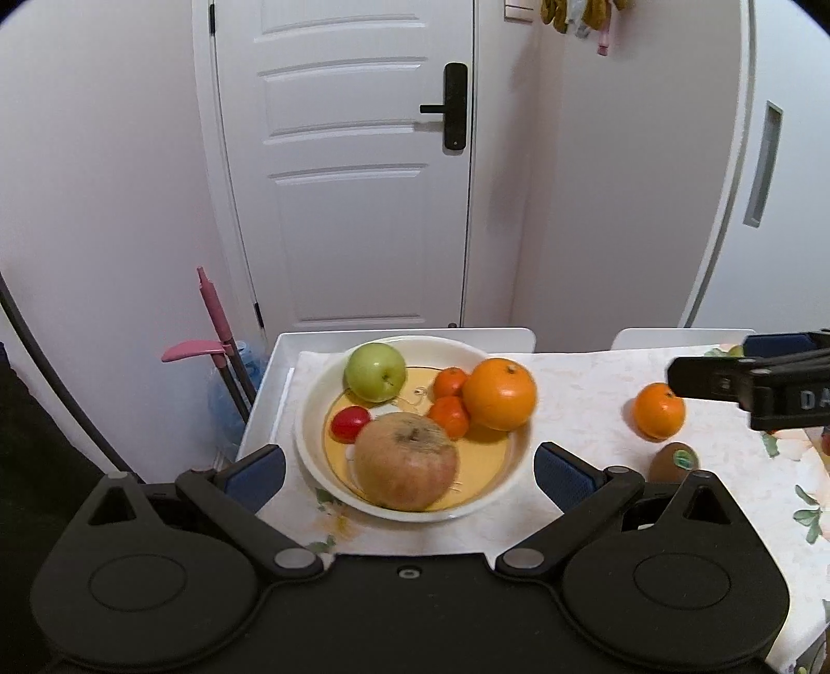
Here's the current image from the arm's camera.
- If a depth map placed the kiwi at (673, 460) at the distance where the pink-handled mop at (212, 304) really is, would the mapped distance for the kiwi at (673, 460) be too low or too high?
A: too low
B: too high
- B
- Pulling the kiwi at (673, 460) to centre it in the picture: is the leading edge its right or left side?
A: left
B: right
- A
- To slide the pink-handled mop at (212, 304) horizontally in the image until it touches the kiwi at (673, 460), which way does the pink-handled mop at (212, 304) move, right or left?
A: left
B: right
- B
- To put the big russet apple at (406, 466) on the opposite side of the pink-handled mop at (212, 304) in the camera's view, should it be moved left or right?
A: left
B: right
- A
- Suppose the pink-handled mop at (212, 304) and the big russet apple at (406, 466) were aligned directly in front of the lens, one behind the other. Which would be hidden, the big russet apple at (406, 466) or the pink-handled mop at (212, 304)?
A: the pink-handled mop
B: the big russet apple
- A
